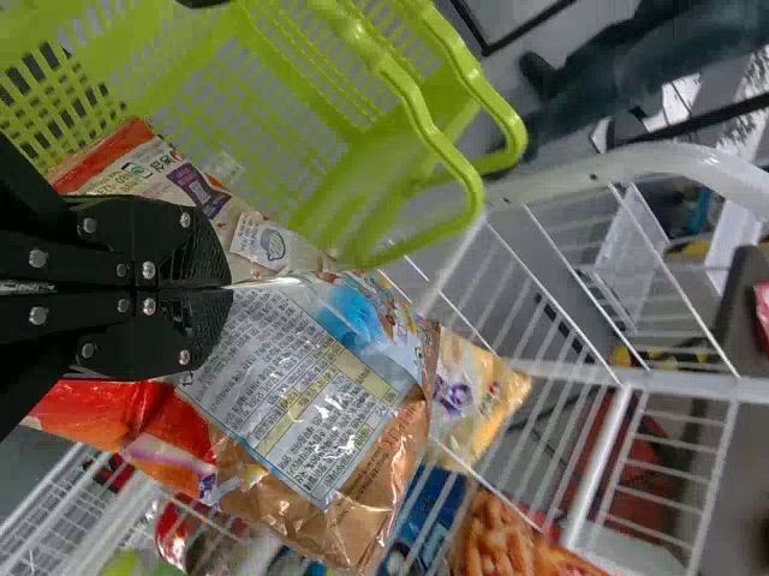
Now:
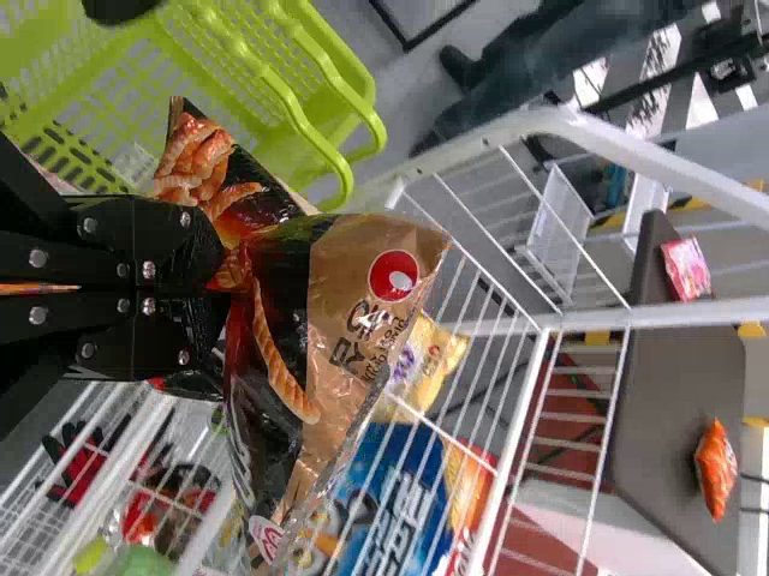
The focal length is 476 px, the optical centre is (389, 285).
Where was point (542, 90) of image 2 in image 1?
[629, 104]
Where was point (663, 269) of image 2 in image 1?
[753, 312]
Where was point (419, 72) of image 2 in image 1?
[497, 79]
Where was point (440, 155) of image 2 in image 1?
[533, 185]
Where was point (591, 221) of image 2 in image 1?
[667, 246]
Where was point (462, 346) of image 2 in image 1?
[525, 386]
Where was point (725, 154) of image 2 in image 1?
out of view
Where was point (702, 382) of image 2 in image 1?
out of view
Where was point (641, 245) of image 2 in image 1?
[729, 283]
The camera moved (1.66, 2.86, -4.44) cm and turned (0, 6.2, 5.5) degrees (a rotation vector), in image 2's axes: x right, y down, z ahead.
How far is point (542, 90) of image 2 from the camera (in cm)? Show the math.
Match in image 1: (629, 104)
Lens distortion: small
Corrected for the turn = (629, 104) rotated by (0, -6.2, -5.5) degrees = (550, 93)
Shift in x = 550 − 542 = 8 px, too small to triangulate
Depth ≈ 164.2 cm
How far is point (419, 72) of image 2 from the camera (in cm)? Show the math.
Match in image 1: (497, 79)
Lens distortion: small
Corrected for the turn = (497, 79) rotated by (0, -6.2, -5.5) degrees = (424, 76)
Shift in x = 424 − 419 = 5 px, too small to triangulate
Depth ≈ 185.3 cm
